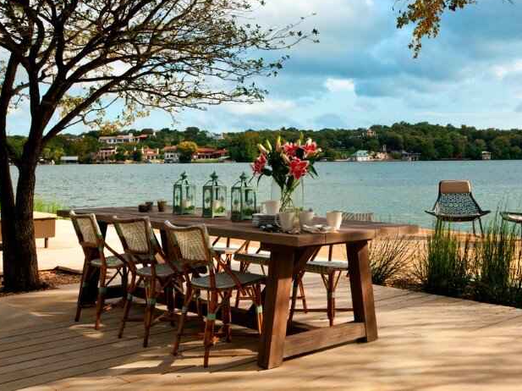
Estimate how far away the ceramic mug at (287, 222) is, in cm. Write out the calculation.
Edges: (289, 210), (289, 232)
True span ~ 12.3 cm
Apparent span = 232 - 210 = 22 px
Focal length ~ 660 px
Depth = focal length * true span / apparent span = 660 * 12.3 / 22 = 369.0 cm
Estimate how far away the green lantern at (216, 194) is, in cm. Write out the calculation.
Edges: (214, 171), (214, 217)
True span ~ 32.3 cm
Apparent span = 217 - 171 = 46 px
Depth = focal length * true span / apparent span = 660 * 32.3 / 46 = 463.4 cm
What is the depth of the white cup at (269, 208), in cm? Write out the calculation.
Edges: (260, 206), (280, 206)
True span ~ 12.1 cm
Apparent span = 280 - 260 = 20 px
Depth = focal length * true span / apparent span = 660 * 12.1 / 20 = 399.3 cm
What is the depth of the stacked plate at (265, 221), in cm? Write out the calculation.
Edges: (252, 220), (276, 220)
True span ~ 14.7 cm
Apparent span = 276 - 252 = 24 px
Depth = focal length * true span / apparent span = 660 * 14.7 / 24 = 404.2 cm
